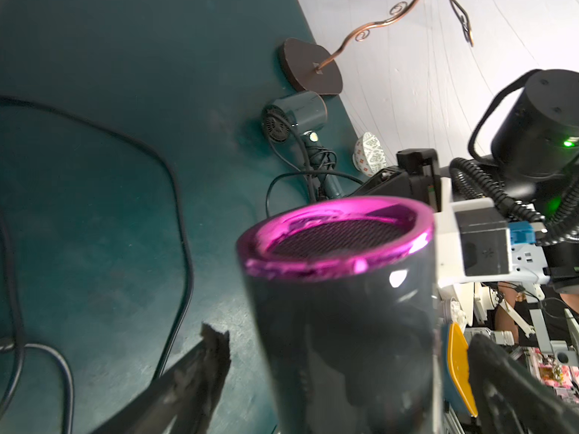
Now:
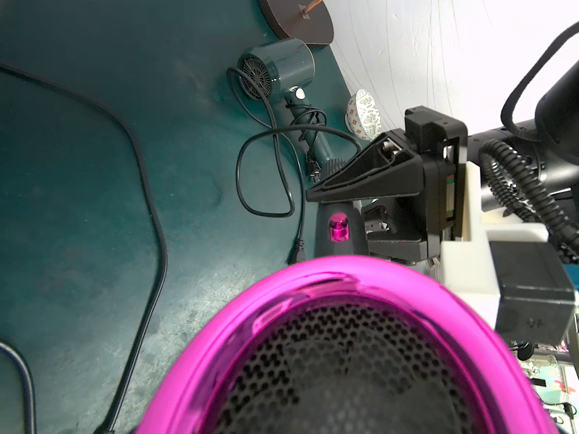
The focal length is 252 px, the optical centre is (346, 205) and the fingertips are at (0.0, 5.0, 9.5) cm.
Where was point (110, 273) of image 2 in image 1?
[145, 293]
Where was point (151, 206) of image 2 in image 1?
[183, 234]
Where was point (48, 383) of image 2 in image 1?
[86, 393]
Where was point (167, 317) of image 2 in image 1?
[189, 338]
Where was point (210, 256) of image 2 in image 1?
[229, 282]
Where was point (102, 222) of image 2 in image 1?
[142, 247]
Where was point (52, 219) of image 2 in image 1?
[104, 243]
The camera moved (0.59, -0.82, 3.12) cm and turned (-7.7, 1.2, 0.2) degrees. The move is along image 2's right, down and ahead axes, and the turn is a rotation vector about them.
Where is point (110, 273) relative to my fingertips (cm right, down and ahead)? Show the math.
In image 1: (145, 293)
Lens distortion: small
With the camera's turn undone = (145, 293) rotated by (7.7, -1.2, -0.2) degrees = (144, 258)
Shift in x = 144 - 110 = 34 px
Pixels from centre = 144 - 346 = -202 px
Depth = (focal length × move right - pixels from centre × move ahead) / shift = (252 × 0.59 - (-202) × 3.12) / 34 = (148.68 - (-630.24)) / 34 = 778.92 / 34 = 22.9 cm
Right of the camera ≈ -21.5 cm
Down from the camera ≈ 5.8 cm
Offset = (right, down, depth) - fingertips = (-21.5, 5.8, 22.9) - (0.0, 5.0, 9.5) = (-21.5, 0.8, 13.4) cm
If I closed now, would that point be between the fingertips? no
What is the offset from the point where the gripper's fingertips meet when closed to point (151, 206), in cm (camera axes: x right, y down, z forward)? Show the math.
In image 1: (183, 234)
Lens distortion: small
With the camera's turn undone = (183, 234) rotated by (7.7, -1.2, -0.2) degrees = (177, 201)
Shift in x = 177 - 151 = 26 px
Pixels from centre = 177 - 346 = -169 px
Depth = (focal length × move right - pixels from centre × move ahead) / shift = (252 × 0.59 - (-169) × 3.12) / 26 = (148.68 - (-527.28)) / 26 = 675.96 / 26 = 26.0 cm
Right of the camera = (x - centre x) × depth / focal length = (151 - 346) × 26.0 / 252 = -20.1 cm
Down from the camera = (y - centre y) × depth / focal length = (206 - 205) × 26.0 / 252 = 0.1 cm
Offset = (right, down, depth) - fingertips = (-20.1, 0.1, 26.0) - (0.0, 5.0, 9.5) = (-20.1, -4.9, 16.5) cm
If I closed now, would that point be between the fingertips? no
